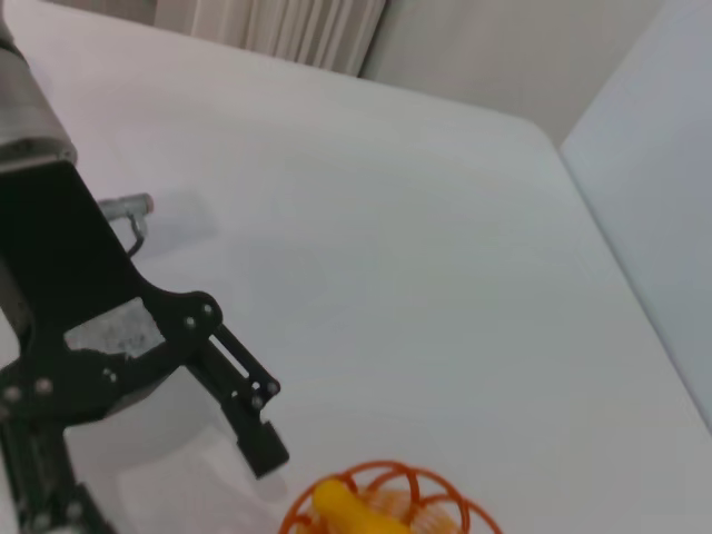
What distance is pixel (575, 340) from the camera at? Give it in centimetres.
Approx. 47.0 centimetres
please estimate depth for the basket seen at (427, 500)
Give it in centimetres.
Approx. 33.6 centimetres
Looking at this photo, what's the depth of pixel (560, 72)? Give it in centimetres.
Approx. 83.3 centimetres
